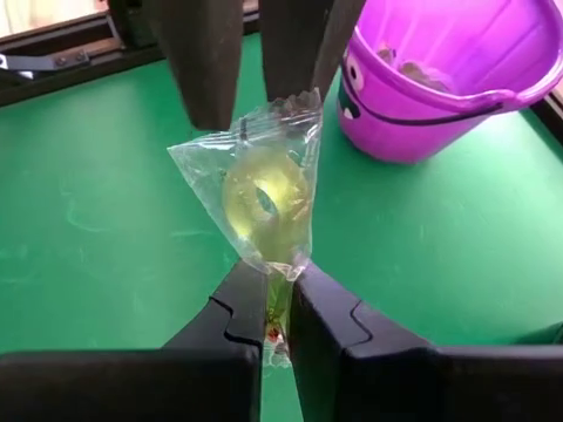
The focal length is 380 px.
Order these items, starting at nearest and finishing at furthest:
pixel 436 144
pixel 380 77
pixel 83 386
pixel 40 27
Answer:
pixel 83 386
pixel 380 77
pixel 436 144
pixel 40 27

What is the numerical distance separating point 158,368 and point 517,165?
0.454 m

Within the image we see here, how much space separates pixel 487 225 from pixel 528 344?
10.6 centimetres

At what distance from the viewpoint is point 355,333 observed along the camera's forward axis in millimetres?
65

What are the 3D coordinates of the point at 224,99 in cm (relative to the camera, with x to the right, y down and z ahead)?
(-1.2, -2.3, 7.9)

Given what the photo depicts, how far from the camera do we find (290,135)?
93 mm

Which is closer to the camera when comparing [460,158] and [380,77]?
[380,77]

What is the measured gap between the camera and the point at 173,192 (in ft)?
1.153

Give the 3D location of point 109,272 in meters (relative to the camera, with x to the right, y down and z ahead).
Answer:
(-0.148, 0.053, 0.316)

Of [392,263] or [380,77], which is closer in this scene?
[380,77]

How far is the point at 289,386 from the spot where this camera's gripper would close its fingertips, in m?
0.225

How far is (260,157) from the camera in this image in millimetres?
93

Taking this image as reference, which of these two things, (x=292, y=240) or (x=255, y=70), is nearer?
(x=292, y=240)

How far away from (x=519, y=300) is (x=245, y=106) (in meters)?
0.313

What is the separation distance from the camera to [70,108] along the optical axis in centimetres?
37.5

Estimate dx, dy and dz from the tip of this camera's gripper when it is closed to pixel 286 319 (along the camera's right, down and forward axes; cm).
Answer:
(0.1, 0.9, -1.5)

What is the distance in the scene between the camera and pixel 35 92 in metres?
0.372

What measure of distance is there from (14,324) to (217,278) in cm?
16.9

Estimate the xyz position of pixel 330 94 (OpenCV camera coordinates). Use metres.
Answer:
(0.051, -0.126, 0.418)

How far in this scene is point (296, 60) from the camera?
0.309 feet

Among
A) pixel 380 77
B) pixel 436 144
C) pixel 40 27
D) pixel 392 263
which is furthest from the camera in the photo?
pixel 40 27

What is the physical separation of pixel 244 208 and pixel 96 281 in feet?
0.886

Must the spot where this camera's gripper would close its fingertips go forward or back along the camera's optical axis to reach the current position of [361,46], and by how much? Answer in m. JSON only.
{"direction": "forward", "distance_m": 0.158}

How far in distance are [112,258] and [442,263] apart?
0.964 feet

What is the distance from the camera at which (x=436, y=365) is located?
38mm

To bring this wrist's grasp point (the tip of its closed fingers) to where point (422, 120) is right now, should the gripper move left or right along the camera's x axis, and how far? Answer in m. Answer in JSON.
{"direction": "right", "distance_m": 0.098}

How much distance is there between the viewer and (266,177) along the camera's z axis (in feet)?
0.306
